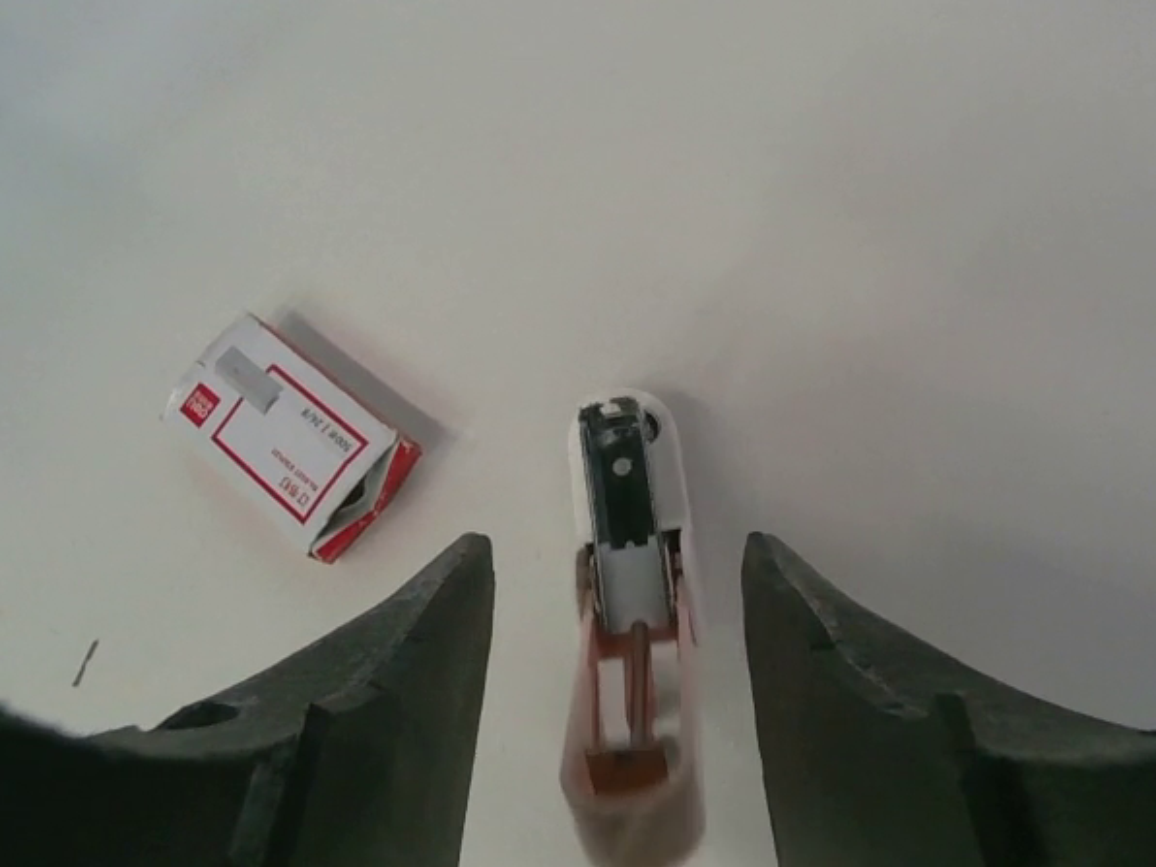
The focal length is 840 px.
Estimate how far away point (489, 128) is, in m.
0.27
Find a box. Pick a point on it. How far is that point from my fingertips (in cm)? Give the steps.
Where the fingertips would meet: pixel (617, 550), depth ≈ 14.9 cm
Box: pixel (286, 433), depth ≈ 21.8 cm
Forward = object depth − fingertip depth = 21.8 − 14.9 = 6.9 cm
Right of the fingertips ≈ -8.8 cm
Down from the fingertips ≈ -2.3 cm
Distance = √(forward² + right² + down²) = √(6.9² + (-8.8)² + (-2.3)²) = 11.4 cm
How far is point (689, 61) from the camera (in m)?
0.27
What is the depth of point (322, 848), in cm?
6.3
